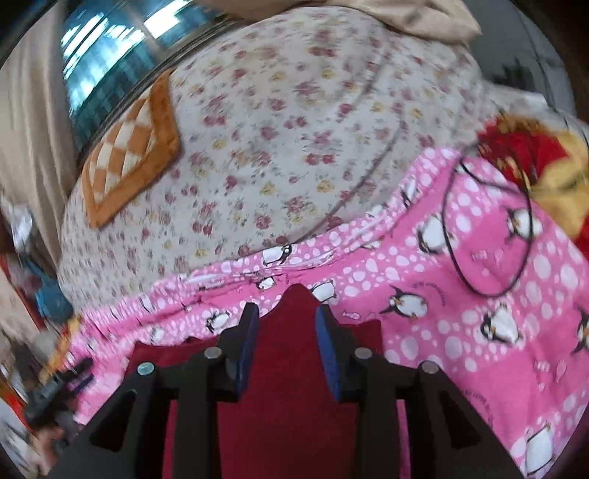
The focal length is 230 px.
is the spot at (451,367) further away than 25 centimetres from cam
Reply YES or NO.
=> NO.
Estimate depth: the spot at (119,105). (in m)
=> 0.432 metres.
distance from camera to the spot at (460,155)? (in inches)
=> 9.3 inches.
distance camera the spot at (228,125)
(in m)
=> 0.372 metres.
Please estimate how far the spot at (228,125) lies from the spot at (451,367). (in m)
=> 0.479 metres.
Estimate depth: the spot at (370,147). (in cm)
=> 32.3 centimetres.
